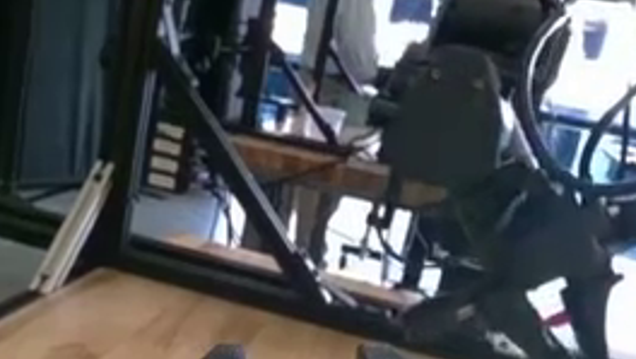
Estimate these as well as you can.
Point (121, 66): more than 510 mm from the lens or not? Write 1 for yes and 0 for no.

1

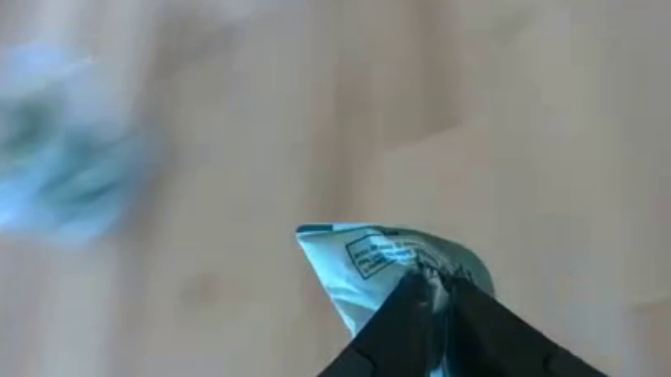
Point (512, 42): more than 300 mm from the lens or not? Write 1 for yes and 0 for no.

0

